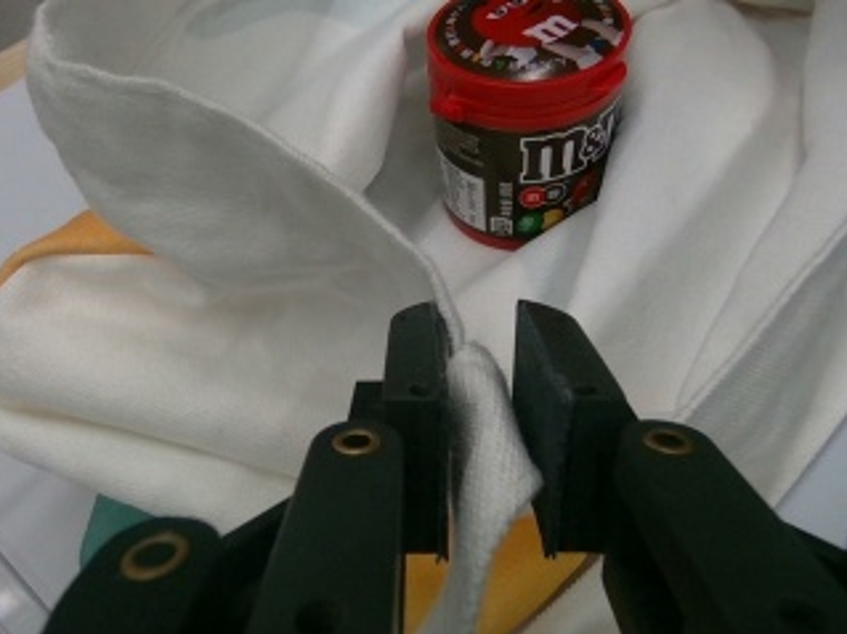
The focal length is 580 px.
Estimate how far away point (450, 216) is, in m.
0.23
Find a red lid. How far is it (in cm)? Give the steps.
Position in the image: (527, 70)
Opposite edges: (428, 64), (622, 64)
Size in the image = 622 − 428 = 194 px
Real size ≈ 5.7 cm
Distance = focal length × real size / size in the image = 580 × 5.7 / 194 = 17.0 cm
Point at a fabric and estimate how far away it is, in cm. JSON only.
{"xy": [155, 367], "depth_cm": 12.1}
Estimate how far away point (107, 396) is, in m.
0.12
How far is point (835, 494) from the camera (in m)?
0.16
